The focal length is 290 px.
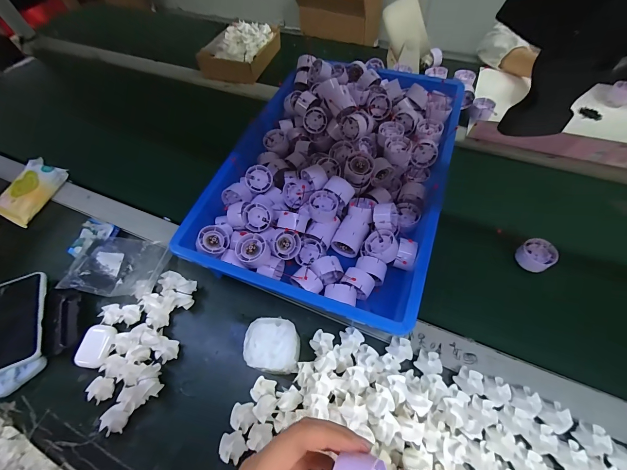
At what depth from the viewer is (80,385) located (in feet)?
1.35

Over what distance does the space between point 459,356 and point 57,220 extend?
0.76 metres

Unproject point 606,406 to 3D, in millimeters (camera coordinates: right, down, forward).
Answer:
(364, 214, 359)

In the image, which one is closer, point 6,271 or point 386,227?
point 386,227

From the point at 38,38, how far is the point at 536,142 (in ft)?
5.12

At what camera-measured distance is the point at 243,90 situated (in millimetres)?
800

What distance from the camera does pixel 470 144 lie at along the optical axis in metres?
0.63

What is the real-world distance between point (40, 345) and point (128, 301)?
12.3cm

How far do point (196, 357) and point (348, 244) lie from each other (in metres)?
0.28

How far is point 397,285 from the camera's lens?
1.438ft

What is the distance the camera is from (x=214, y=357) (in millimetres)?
425

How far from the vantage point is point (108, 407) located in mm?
389

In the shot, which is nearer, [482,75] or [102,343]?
[102,343]

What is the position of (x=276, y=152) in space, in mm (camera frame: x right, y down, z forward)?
(-75, -165, 578)

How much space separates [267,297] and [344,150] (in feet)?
0.96

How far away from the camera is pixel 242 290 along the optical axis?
461mm

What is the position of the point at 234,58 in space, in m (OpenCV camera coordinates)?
(-0.213, -0.477, 0.777)

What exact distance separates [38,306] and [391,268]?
552 millimetres

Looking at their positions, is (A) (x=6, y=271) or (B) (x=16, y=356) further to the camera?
(A) (x=6, y=271)

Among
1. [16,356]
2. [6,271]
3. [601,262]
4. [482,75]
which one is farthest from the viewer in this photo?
[482,75]

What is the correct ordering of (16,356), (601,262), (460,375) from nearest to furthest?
1. (460,375)
2. (16,356)
3. (601,262)

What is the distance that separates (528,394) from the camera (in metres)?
0.36

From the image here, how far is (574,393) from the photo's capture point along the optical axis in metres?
0.37
